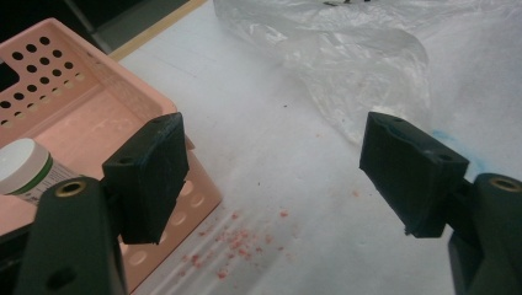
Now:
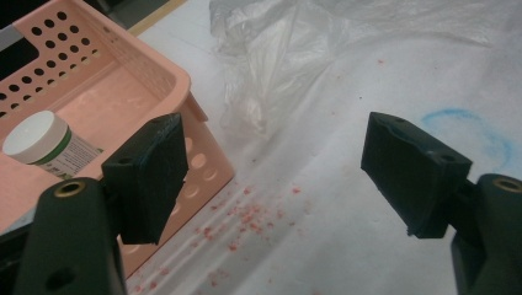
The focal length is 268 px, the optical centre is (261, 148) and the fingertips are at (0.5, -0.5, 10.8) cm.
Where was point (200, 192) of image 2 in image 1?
[187, 218]
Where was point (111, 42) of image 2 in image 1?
[94, 66]
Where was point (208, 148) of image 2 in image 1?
[196, 174]
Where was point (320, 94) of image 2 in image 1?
[305, 117]
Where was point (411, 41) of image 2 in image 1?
[389, 67]
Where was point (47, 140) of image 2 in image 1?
[27, 169]
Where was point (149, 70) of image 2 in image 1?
[134, 93]
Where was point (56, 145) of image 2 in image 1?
[36, 174]
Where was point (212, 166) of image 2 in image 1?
[199, 192]
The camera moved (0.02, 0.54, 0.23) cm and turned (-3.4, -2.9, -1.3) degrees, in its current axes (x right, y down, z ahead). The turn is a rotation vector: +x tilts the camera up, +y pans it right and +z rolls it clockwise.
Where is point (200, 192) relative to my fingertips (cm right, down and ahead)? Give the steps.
In image 1: (187, 218)
Lens distortion: small
With the camera's turn undone = (187, 218) rotated by (3.4, 2.9, 1.3) degrees = (201, 199)
Shift in y = 199 − 192 = 7 px, too small to triangulate
Depth by eye ≈ 16.7 cm
Right of the camera = (x − centre x) × depth ÷ focal length = (200 − 261) × 16.7 ÷ 268 = -3.8 cm
Down from the camera = (y − centre y) × depth ÷ focal length = (192 − 148) × 16.7 ÷ 268 = 2.7 cm
Offset = (right, down, depth) − fingertips = (-3.8, 2.7, 16.7) − (0.5, -0.5, 10.8) = (-4.3, 3.2, 5.9) cm
Would closing now pinch that exact spot? no
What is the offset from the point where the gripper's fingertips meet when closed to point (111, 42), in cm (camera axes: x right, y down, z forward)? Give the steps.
In image 1: (94, 66)
Lens distortion: small
With the camera's turn undone = (94, 66) rotated by (3.4, 2.9, 1.3) degrees = (111, 47)
Shift in y = 47 − 42 = 5 px, too small to triangulate
Depth by eye ≈ 24.8 cm
Right of the camera ≈ -14.0 cm
Down from the camera ≈ -9.9 cm
Offset = (right, down, depth) − fingertips = (-14.0, -9.9, 24.8) − (0.5, -0.5, 10.8) = (-14.5, -9.4, 14.0) cm
Would closing now pinch that exact spot? no
